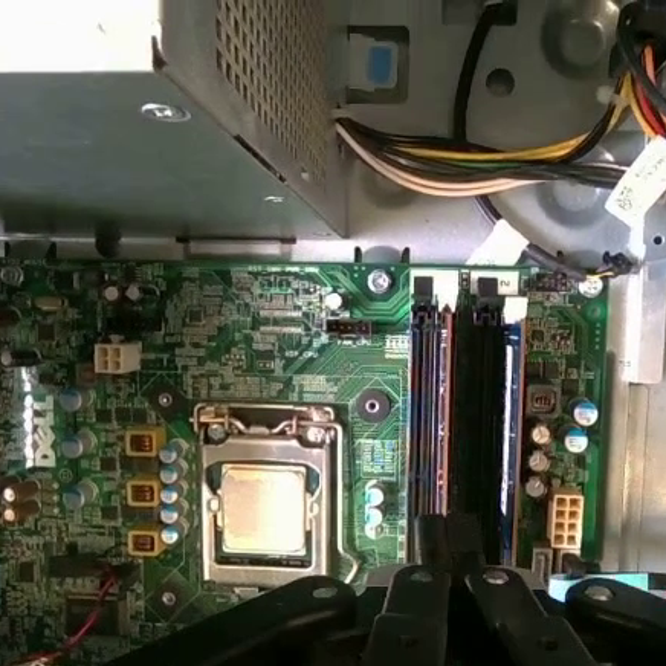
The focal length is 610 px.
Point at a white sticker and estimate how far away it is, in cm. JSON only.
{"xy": [662, 161], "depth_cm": 17.4}
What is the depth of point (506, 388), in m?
0.201
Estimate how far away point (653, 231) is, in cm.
20.8
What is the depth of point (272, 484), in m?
0.213
